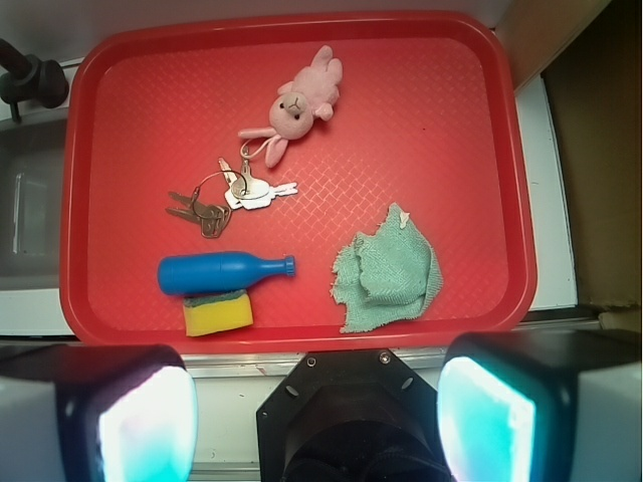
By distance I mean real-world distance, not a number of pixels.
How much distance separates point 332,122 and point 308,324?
192 mm

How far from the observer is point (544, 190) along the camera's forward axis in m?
0.316

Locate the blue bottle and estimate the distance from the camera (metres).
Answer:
(223, 272), 0.282 metres

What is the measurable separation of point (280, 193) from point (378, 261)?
10.8cm

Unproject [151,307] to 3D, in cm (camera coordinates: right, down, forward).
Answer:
(-14.1, 5.7, 30.0)

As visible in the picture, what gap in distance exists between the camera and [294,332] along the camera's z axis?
290 mm

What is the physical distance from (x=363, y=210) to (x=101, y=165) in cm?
25.6

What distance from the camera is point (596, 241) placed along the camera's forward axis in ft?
0.928

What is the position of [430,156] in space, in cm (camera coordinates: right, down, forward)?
(12.0, -8.6, 31.4)

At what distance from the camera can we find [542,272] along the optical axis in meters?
0.308

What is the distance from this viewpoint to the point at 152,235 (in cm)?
30.6

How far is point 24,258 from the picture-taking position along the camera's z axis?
0.309 meters

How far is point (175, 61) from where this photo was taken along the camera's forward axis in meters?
0.323

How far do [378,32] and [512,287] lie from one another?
280 mm

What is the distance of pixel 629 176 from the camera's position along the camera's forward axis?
238 millimetres
